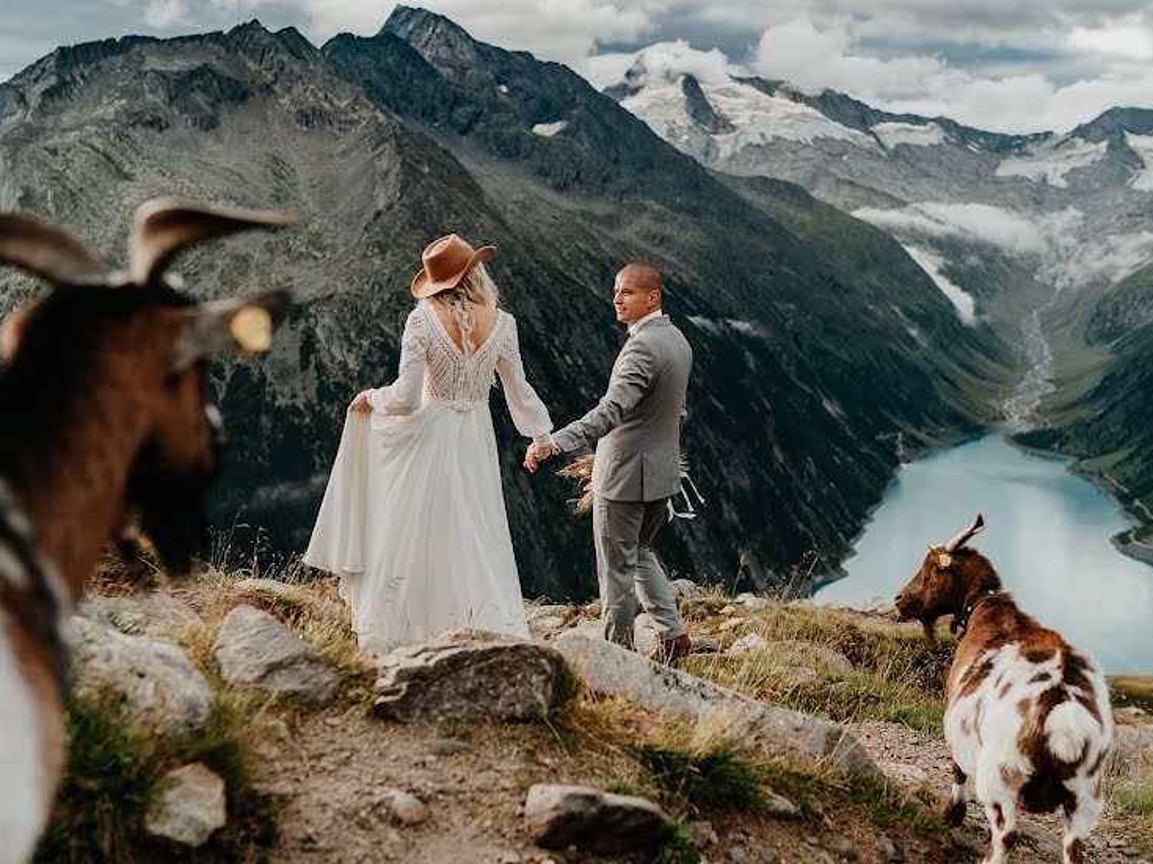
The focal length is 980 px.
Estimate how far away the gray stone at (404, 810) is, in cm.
550.0
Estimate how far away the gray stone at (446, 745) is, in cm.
632.0
